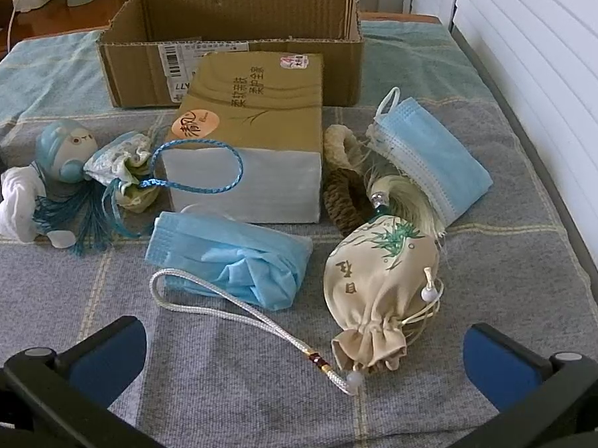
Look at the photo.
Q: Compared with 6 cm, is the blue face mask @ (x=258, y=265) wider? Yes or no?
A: No
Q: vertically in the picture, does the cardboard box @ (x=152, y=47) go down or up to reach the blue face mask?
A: Down
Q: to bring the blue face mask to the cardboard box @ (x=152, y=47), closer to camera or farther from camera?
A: Farther
